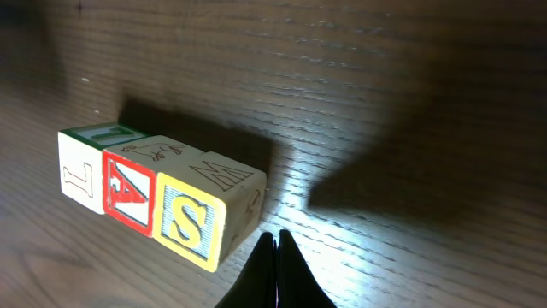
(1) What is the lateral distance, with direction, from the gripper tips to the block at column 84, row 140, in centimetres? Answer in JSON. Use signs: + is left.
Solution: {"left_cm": 7.6}
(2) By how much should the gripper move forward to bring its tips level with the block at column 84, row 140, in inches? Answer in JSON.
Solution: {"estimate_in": 1.2}
